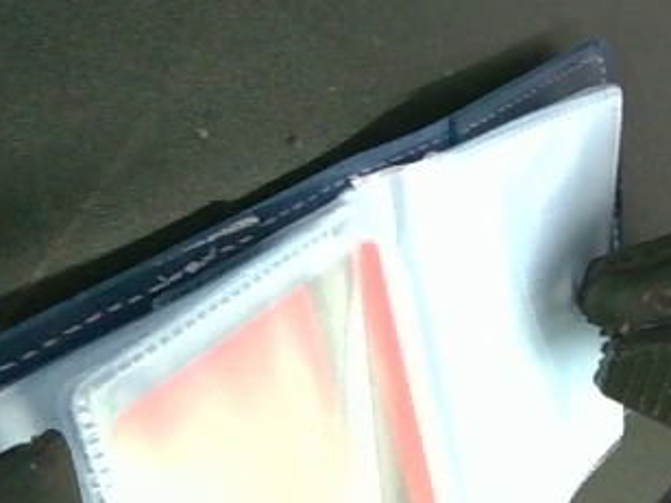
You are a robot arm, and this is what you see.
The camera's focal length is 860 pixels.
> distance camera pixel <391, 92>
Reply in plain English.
The depth is 153 millimetres.
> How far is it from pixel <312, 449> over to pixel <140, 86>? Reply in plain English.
Best guess: 61 millimetres.
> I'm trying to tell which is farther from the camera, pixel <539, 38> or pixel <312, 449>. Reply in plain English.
Pixel <539, 38> is further away.
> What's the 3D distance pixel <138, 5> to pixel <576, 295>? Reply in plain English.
Roughly 117 millimetres in a straight line.
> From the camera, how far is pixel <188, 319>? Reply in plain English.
Depth: 119 millimetres.
